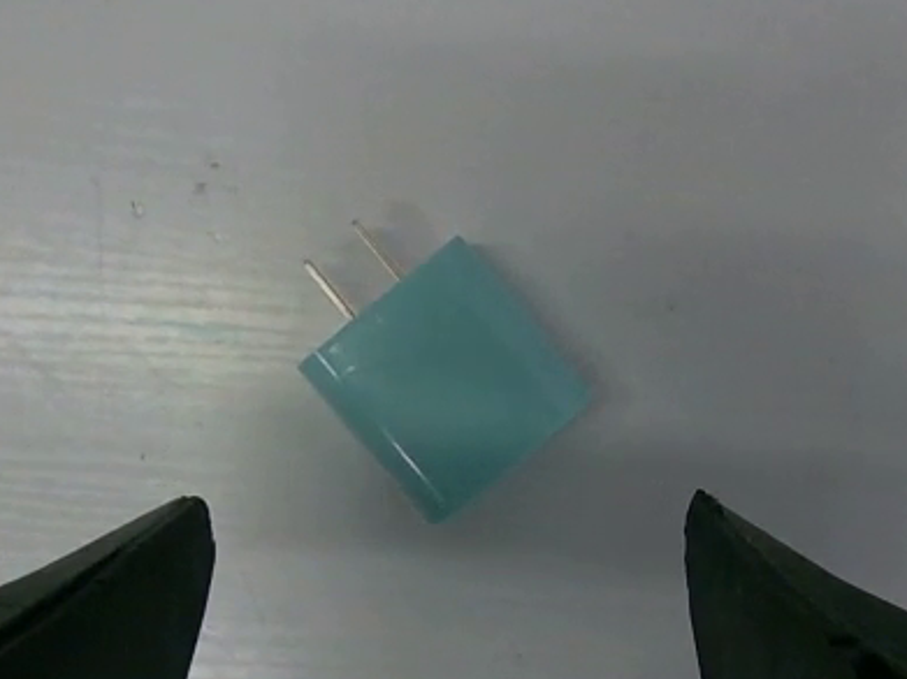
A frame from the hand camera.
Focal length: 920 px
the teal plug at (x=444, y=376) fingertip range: 1.4 in
